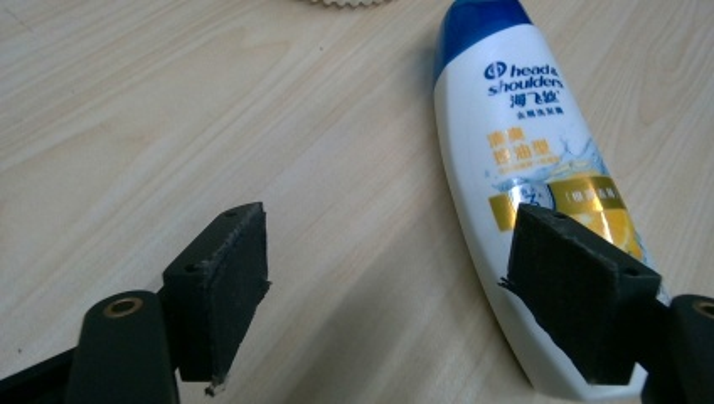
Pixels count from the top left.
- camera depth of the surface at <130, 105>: 15.6 centimetres.
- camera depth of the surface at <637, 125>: 19.6 centimetres.
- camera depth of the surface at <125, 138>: 14.9 centimetres.
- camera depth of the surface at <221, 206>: 14.5 centimetres.
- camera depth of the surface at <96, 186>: 14.0 centimetres.
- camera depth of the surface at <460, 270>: 14.9 centimetres.
